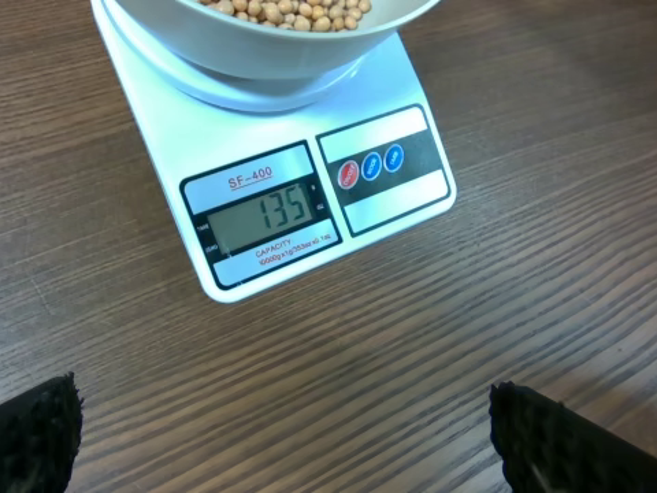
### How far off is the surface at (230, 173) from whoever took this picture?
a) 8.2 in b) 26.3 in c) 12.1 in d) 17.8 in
a)

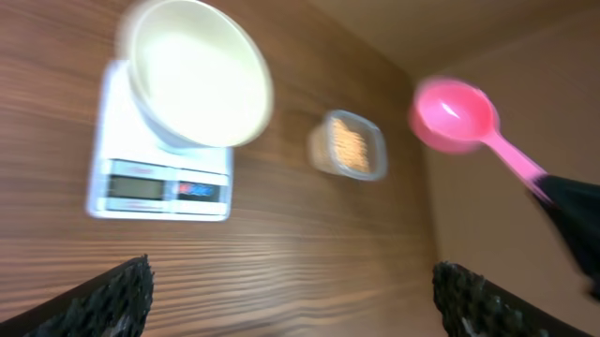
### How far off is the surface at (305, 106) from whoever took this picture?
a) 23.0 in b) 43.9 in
a)

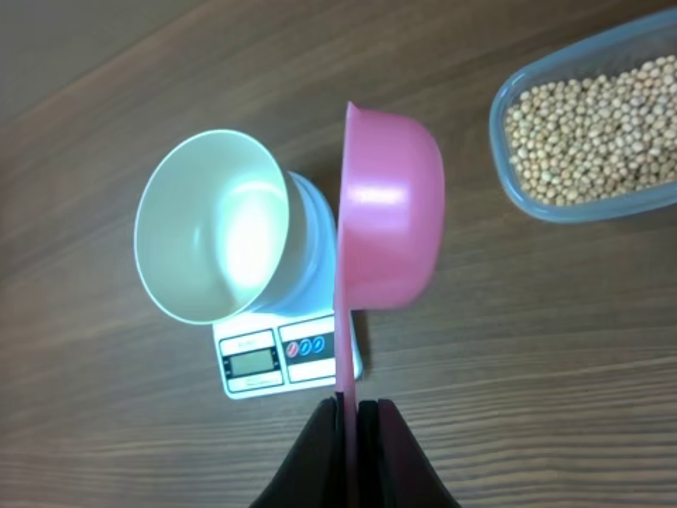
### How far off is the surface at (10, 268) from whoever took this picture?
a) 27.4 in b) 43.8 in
a)

